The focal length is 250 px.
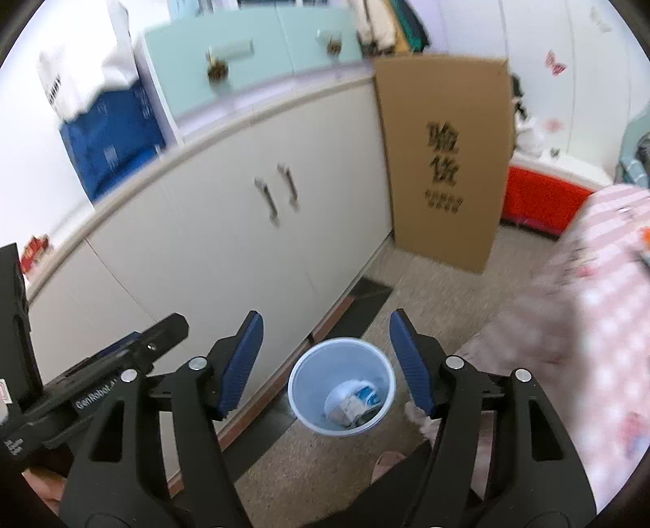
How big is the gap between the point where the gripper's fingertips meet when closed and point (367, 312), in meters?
0.843

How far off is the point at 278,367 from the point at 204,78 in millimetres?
845

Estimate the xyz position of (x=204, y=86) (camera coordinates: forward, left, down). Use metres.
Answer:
(0.416, 0.265, -0.357)

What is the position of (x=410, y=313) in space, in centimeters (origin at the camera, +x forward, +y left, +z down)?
(88.1, -31.3, 23.7)

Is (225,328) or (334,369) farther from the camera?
(334,369)

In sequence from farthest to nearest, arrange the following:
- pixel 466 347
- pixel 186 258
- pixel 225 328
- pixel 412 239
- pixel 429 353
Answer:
pixel 412 239 → pixel 225 328 → pixel 186 258 → pixel 466 347 → pixel 429 353

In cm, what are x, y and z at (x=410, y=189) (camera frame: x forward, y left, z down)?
(89.5, -31.8, -22.6)

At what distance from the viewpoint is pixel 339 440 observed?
59.6cm

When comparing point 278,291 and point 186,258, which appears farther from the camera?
point 278,291

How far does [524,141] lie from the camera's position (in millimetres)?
805

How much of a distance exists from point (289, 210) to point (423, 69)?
57.4 cm

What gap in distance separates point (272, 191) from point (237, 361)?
1.648 ft

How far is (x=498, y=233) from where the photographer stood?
3.434 feet

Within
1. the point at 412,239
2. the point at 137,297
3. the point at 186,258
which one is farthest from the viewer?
the point at 412,239

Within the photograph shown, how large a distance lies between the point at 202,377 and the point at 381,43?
1.058 metres

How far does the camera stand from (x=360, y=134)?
2.422ft

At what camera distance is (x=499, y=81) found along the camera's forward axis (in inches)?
17.23

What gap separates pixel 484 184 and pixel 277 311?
760 millimetres

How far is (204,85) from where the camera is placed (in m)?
0.414

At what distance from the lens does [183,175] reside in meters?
0.372

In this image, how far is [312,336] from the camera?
0.860 meters

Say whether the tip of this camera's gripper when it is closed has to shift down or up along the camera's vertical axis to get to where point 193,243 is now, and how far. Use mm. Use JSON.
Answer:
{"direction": "up", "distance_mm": 47}

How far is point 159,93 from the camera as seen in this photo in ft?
1.157

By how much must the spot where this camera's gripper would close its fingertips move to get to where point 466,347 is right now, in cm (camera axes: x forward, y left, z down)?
(18.2, -20.7, 10.9)

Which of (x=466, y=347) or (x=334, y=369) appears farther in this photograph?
(x=334, y=369)

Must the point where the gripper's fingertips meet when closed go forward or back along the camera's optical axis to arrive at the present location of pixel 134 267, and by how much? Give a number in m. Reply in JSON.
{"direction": "forward", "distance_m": 0.208}

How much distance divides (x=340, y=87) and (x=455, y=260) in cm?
79.9
